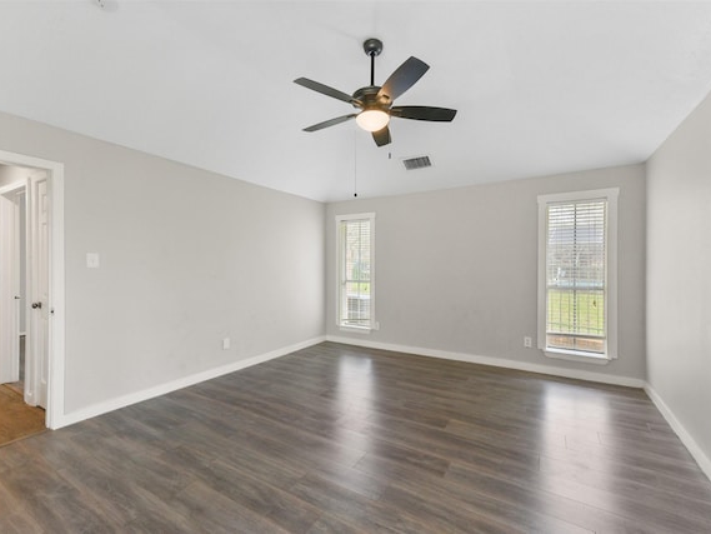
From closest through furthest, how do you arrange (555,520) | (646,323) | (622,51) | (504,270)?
(555,520) → (622,51) → (646,323) → (504,270)

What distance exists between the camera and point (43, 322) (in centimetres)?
319

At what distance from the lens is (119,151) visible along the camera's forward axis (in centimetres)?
329

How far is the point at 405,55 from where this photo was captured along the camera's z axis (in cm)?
231

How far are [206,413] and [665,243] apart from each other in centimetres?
463

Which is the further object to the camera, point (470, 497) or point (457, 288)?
point (457, 288)

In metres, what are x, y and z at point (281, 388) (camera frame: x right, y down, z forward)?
(-0.83, 1.38, 3.70)

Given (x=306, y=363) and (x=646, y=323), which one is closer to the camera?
(x=646, y=323)

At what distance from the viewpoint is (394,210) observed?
17.3 ft

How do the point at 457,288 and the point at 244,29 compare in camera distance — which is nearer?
the point at 244,29

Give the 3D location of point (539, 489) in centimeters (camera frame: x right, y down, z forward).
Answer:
(115, 138, 197)

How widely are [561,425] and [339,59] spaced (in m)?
3.50

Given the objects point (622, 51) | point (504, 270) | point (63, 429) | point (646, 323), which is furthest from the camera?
point (504, 270)

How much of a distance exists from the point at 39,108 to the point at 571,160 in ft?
16.9

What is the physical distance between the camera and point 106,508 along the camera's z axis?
6.31 feet

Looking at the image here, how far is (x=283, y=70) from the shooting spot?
2.56 m

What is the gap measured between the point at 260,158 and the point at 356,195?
1870 mm

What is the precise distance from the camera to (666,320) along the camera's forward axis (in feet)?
9.53

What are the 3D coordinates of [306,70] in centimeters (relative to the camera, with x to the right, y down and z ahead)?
(-37, -153, 254)

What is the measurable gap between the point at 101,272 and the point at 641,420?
517cm

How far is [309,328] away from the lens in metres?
5.65

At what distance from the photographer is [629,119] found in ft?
9.18

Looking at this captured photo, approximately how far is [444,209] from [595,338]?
2.56 meters
